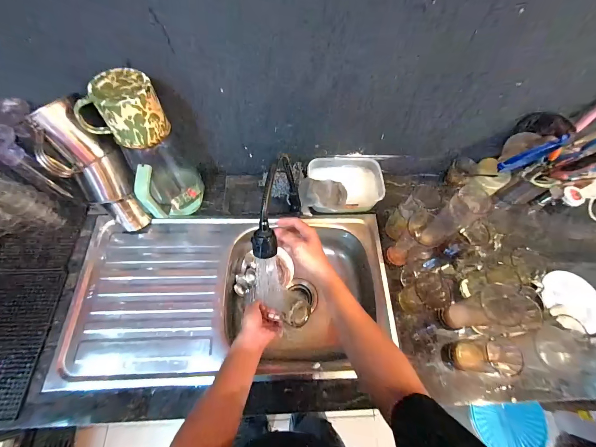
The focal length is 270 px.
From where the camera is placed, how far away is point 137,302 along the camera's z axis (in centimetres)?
63.4

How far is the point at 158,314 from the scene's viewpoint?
639 mm

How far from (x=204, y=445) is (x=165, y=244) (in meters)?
0.57

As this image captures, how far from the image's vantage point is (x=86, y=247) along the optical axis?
2.291ft

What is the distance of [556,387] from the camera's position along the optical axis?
0.63m

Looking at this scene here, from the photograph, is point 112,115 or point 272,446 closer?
point 112,115

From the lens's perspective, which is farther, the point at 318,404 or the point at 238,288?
the point at 238,288

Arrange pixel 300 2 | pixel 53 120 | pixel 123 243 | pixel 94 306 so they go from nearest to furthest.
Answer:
pixel 300 2
pixel 53 120
pixel 94 306
pixel 123 243

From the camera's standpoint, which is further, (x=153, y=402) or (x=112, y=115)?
(x=153, y=402)

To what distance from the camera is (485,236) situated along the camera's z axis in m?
0.67

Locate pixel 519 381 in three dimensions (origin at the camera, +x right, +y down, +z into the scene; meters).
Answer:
(0.526, 0.373, 0.651)

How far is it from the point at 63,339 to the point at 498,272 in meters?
1.00

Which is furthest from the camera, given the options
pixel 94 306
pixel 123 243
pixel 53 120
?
pixel 123 243

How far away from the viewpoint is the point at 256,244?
1.713 ft

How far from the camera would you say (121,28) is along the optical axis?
0.48 m

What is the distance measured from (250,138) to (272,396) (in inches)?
23.89

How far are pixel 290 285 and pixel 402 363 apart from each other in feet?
1.39

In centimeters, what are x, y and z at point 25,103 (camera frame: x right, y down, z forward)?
(-58.0, -25.5, 58.5)

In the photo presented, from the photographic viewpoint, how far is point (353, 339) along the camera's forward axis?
1.491 feet

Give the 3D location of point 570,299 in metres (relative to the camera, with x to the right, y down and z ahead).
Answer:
(0.744, 0.208, 0.749)

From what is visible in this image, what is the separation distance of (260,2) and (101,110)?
319 millimetres

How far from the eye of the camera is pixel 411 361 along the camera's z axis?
0.64m

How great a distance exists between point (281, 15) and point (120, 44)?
0.995ft
